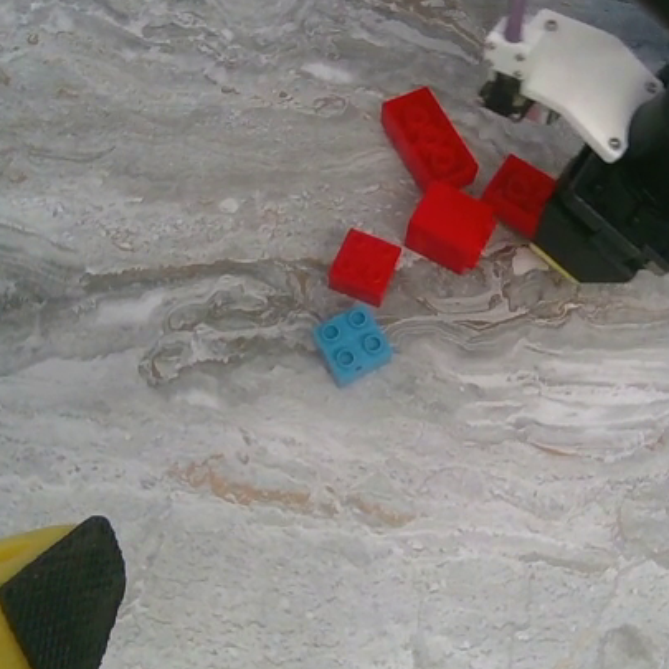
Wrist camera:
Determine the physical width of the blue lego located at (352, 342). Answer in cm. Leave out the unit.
3.2
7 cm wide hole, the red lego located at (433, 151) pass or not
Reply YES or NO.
YES
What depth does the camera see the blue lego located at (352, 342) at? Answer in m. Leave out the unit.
0.340
